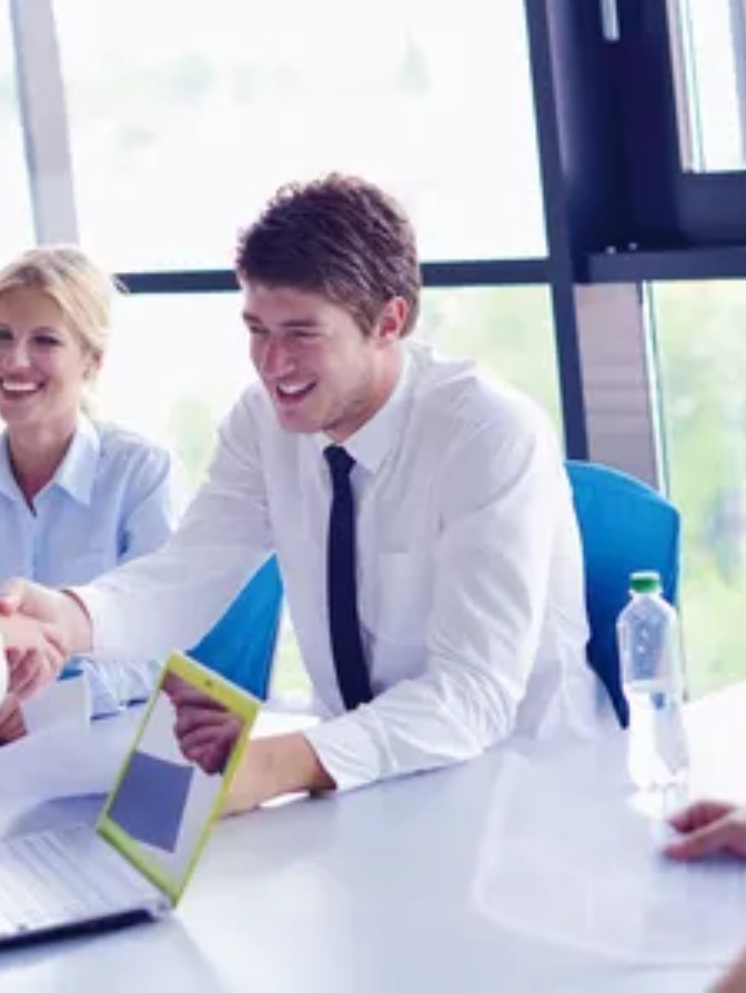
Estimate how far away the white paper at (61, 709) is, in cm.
283.6
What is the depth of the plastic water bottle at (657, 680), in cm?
268.2
